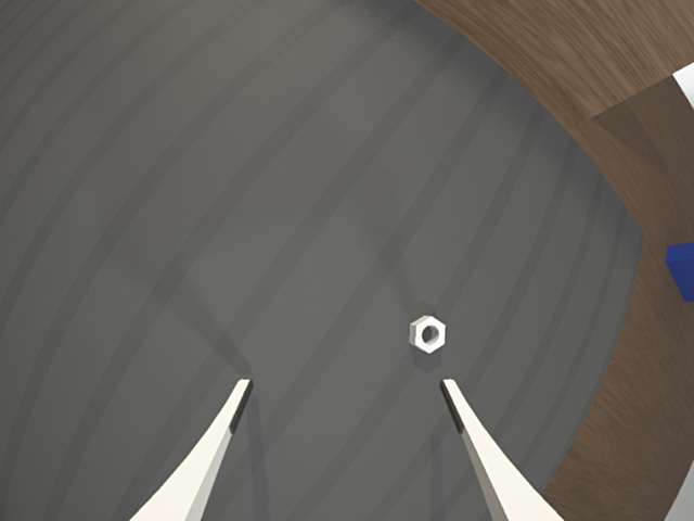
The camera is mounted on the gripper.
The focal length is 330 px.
What left-right shift would put the TCP in line with the nut at (x=435, y=333)?
Answer:
It comes to 4.6 cm to the right.
Are my fingertips within 5 cm of point (x=269, y=352)?
Answer:
yes
In which direction and by how much should the end effector translate sideways to align with point (x=537, y=127)?
Answer:
That's 14.1 cm to the right.
Please estimate how far point (x=357, y=380) lies ahead of the gripper tips along its pointing axis.
Answer:
I'd say 1.5 cm.
Would moving the gripper 19 cm in its pointing direction leave it still before point (x=537, y=127)?
Answer:
no
